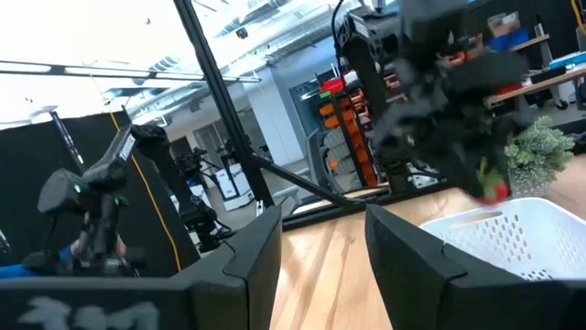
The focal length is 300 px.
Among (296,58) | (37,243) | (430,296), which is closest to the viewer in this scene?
(430,296)

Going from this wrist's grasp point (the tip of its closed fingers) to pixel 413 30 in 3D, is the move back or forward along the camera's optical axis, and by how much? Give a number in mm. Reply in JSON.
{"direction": "forward", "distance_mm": 208}

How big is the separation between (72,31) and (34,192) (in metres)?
2.081

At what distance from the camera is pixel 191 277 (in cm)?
5.7

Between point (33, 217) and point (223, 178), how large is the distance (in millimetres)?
2655

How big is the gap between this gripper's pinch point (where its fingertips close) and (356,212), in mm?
681

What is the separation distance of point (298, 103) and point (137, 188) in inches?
127.21

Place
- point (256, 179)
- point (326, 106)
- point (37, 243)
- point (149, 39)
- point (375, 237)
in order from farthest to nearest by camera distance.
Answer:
point (149, 39)
point (326, 106)
point (37, 243)
point (256, 179)
point (375, 237)

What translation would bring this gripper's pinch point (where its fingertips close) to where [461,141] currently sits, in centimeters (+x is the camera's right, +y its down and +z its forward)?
(16.1, -4.4, 19.4)

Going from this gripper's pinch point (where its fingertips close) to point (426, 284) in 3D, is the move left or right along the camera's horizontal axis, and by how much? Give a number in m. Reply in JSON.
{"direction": "right", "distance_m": 0.019}

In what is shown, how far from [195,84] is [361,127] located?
3.273m

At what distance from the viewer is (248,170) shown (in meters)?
0.813

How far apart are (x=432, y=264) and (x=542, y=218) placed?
400mm

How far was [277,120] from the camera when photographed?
5093 mm

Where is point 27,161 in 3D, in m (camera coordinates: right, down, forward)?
(-1.610, -0.030, 1.784)

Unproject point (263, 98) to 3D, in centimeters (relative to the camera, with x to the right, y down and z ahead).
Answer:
(-52.5, -116.3, 508.5)

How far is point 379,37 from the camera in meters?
0.416

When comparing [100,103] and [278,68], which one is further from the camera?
[278,68]

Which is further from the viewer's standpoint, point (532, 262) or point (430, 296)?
point (532, 262)

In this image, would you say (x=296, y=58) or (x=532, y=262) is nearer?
(x=532, y=262)

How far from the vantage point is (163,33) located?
366.1 cm

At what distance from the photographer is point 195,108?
4.842m

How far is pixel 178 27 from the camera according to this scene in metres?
3.692

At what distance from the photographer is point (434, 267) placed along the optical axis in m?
0.062

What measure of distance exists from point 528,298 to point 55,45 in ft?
13.488

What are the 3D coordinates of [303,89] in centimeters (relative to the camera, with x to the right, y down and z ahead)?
(16.0, -129.4, 498.4)

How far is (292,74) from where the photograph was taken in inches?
196.26
